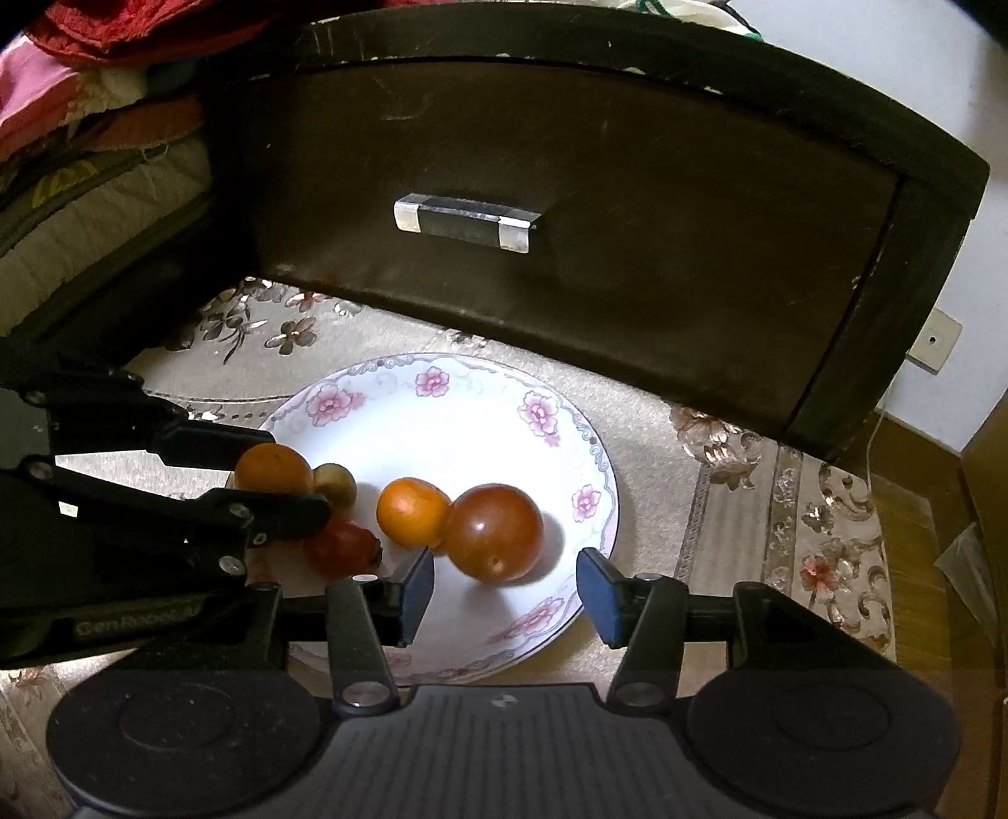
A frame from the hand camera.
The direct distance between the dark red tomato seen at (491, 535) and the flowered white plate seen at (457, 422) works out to 9.4 cm.
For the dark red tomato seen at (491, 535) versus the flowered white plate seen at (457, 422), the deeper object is the flowered white plate.
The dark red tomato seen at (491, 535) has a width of 4.0 cm.
